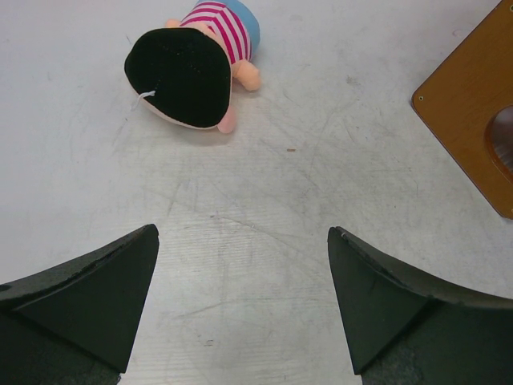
the boy doll near (196, 65) left-right offset from the fingertips (inches; use signs: + is right)	-2.1
forward distance from the jaw tips along the approach axis to the boy doll near (196, 65) (inches)	7.9
